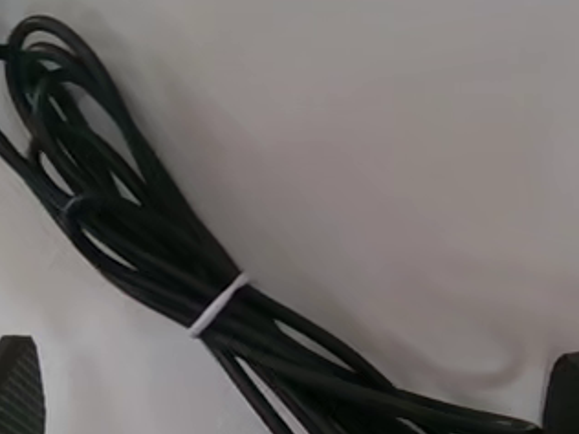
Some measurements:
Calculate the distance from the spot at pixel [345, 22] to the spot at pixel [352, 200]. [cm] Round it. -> ~3 centimeters
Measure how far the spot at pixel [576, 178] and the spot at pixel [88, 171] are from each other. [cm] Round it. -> About 9 centimeters.
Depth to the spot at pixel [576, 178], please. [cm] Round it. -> Somewhere near 14 centimeters.
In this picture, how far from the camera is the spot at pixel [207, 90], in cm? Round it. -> The camera is 15 centimeters from the spot at pixel [207, 90].
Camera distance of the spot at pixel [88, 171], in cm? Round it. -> Around 16 centimeters.
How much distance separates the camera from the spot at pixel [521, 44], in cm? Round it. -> I'd estimate 14 centimeters.
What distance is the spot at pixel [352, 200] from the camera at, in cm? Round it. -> Depth: 15 centimeters.
